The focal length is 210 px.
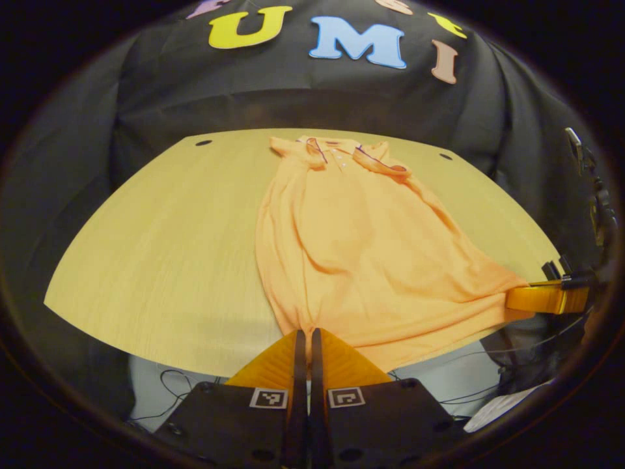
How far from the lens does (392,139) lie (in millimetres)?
717

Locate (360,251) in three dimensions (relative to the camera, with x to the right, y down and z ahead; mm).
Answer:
(58, 23, 248)

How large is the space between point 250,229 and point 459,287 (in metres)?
0.29

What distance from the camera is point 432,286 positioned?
20.9 centimetres

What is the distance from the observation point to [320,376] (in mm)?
82

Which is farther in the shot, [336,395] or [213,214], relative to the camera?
[213,214]

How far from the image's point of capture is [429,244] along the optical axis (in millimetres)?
264

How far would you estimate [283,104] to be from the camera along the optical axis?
63.1 centimetres

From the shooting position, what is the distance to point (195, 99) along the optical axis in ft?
1.83

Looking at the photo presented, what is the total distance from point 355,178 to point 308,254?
23.4 centimetres

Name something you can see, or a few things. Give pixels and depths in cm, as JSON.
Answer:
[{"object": "worktop", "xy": [164, 260], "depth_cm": 21.6}, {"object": "shirt", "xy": [359, 254], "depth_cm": 24.4}]

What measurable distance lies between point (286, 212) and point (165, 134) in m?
0.84

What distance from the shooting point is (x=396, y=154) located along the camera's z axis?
567 mm

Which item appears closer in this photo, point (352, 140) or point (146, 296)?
point (146, 296)

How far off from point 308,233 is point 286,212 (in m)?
0.05

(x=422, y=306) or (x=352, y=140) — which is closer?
(x=422, y=306)

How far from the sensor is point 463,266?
0.757 feet

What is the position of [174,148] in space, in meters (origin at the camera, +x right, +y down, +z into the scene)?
(-0.491, -0.356, 0.564)
